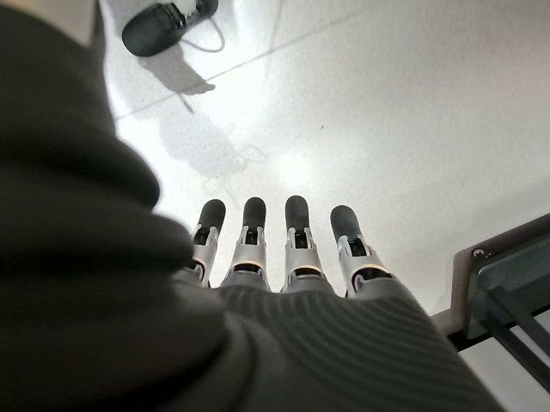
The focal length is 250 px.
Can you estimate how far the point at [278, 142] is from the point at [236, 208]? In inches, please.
around 6.3 inches

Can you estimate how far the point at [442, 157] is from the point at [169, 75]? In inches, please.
around 22.8 inches

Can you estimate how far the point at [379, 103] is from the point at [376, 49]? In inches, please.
around 3.7 inches

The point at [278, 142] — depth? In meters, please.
around 0.496 meters

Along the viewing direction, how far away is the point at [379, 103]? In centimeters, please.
around 49.4 centimeters

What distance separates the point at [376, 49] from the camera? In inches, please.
around 18.1 inches

